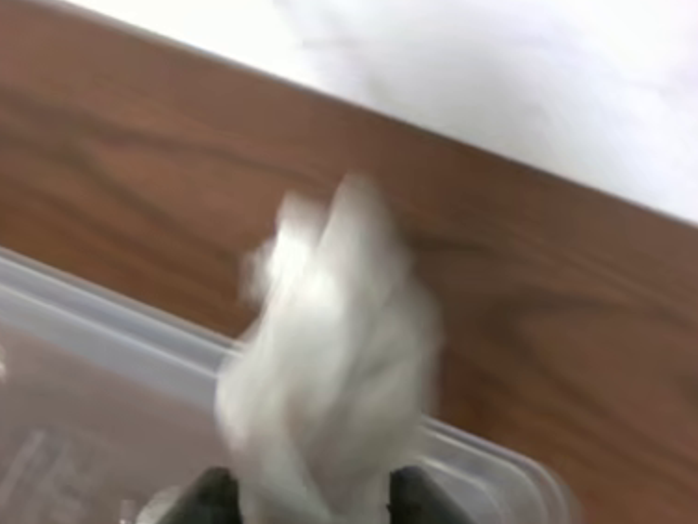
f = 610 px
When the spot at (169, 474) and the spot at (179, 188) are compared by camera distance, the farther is the spot at (179, 188).
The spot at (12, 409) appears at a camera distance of 283 mm.
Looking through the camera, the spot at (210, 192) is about 352 mm away.
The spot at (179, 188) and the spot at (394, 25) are 151 mm apart.
